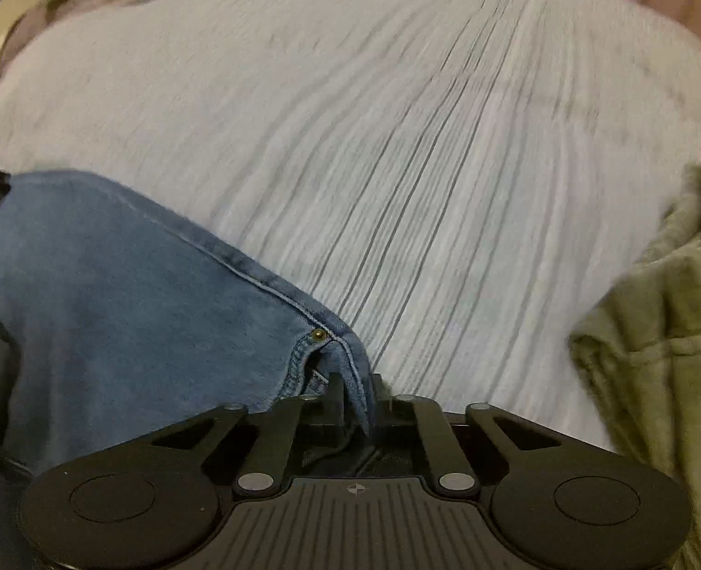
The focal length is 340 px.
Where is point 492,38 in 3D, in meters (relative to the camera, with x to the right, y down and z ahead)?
(0.118, -0.213, 0.223)

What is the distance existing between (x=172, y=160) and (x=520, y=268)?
0.657 feet

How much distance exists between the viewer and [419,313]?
0.14 metres

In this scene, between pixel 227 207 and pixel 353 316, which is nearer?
pixel 353 316

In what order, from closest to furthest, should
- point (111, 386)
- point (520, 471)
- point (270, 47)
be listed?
1. point (520, 471)
2. point (111, 386)
3. point (270, 47)

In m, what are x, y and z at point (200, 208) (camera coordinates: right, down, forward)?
(-0.077, -0.040, 0.164)

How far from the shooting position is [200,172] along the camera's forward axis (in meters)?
0.17

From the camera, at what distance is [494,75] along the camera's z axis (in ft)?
0.64

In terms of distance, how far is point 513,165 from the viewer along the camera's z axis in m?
0.16

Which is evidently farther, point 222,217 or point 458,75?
point 458,75

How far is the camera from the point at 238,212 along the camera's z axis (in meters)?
0.16

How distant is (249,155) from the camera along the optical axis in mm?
174

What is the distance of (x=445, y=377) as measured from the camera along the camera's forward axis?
125 millimetres

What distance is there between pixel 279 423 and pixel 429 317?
0.08m

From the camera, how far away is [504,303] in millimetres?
134

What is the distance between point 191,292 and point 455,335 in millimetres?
109

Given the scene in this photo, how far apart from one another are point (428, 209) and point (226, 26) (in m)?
0.31

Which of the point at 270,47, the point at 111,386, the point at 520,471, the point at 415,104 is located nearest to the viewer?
the point at 520,471

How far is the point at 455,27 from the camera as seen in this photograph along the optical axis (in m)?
0.23

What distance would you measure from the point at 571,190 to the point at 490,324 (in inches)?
3.72

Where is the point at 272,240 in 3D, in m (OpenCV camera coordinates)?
(-0.035, -0.020, 0.152)

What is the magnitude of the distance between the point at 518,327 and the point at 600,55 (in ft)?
1.02

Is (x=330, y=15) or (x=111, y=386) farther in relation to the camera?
(x=330, y=15)
